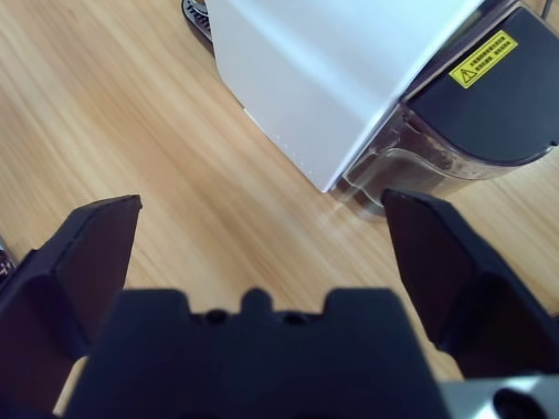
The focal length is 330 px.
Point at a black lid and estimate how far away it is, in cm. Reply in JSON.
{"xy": [517, 107], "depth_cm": 17.1}
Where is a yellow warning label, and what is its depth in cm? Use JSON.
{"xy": [487, 55], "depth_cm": 17.8}
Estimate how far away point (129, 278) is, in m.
0.316
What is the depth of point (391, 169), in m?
0.223
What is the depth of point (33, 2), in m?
0.388
